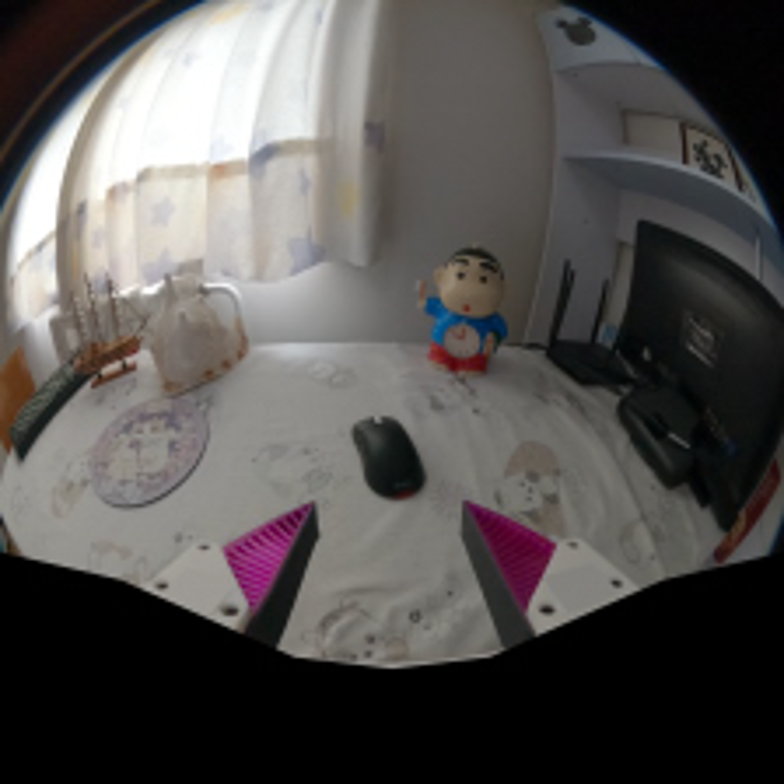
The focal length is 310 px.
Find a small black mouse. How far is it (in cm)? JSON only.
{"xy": [390, 460], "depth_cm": 33.2}
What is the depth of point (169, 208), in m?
0.526
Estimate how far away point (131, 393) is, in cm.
40.6
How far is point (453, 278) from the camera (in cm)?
45.7
